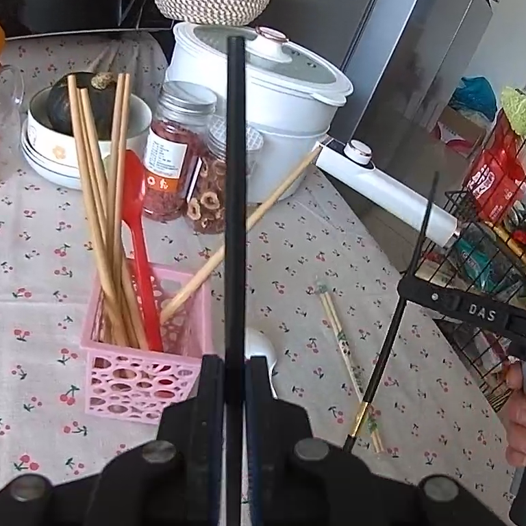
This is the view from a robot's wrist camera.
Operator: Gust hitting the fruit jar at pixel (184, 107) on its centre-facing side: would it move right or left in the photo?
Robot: left
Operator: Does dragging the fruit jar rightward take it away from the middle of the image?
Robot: no
